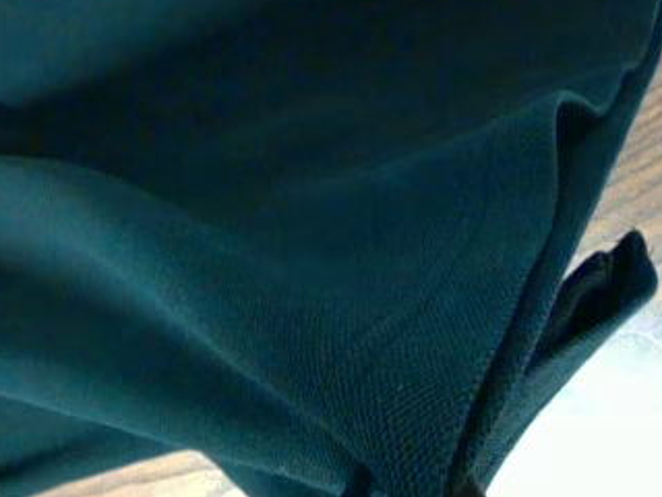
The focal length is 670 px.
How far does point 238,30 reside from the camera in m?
0.280

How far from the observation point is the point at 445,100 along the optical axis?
0.252 m

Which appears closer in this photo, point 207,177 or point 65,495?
point 207,177

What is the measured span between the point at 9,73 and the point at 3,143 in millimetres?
31

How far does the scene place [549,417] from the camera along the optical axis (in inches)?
10.78

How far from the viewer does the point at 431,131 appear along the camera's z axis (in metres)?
0.250

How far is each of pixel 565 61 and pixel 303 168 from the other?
0.347 ft

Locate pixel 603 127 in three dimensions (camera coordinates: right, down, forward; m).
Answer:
(0.098, -0.044, 0.231)

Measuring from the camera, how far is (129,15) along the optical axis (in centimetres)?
29.0

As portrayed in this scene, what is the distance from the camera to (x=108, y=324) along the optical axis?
288mm

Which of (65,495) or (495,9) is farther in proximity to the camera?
(65,495)

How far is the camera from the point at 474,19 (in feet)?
0.819

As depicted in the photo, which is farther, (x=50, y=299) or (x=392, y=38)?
(x=50, y=299)

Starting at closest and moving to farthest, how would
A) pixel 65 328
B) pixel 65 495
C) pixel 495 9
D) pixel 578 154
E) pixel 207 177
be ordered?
pixel 578 154, pixel 495 9, pixel 207 177, pixel 65 328, pixel 65 495

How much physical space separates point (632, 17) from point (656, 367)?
0.447 feet

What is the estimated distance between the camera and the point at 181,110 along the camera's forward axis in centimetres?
28.7

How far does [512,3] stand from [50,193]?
196 mm

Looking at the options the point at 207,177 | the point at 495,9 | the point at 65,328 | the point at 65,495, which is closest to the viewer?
the point at 495,9

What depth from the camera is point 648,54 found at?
0.236m

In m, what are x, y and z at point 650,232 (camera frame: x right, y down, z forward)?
(0.125, -0.006, 0.248)

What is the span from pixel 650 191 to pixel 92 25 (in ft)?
0.782

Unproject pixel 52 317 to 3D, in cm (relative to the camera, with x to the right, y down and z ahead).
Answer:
(-11.6, 2.9, 30.0)

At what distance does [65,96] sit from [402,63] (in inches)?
5.90
